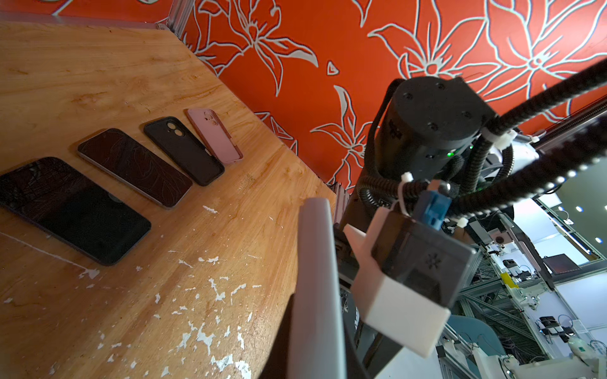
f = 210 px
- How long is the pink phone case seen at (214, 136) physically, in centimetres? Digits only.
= 15.5
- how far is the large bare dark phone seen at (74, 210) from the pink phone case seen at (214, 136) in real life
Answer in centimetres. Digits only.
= 28.5
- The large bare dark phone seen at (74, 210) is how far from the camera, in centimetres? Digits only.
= 26.4
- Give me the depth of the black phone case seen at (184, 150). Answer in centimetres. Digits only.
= 42.5
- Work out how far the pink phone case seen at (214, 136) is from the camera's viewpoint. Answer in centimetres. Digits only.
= 50.7
